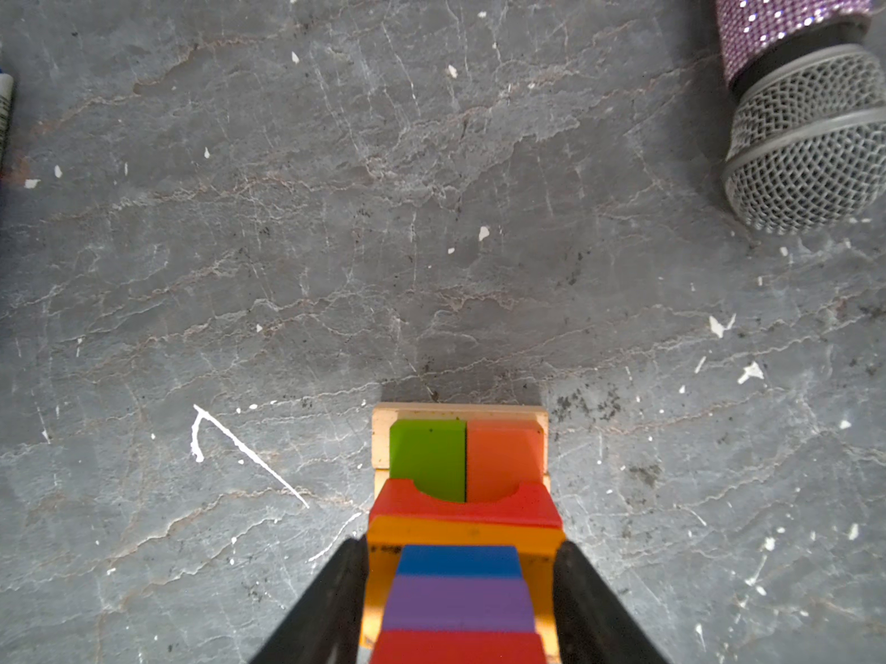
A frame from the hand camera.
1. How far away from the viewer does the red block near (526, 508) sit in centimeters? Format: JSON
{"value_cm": 12.3}
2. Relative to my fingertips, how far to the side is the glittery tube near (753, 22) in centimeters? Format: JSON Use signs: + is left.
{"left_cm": -10.8}
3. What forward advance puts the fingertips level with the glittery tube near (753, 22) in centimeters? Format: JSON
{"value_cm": 10.8}
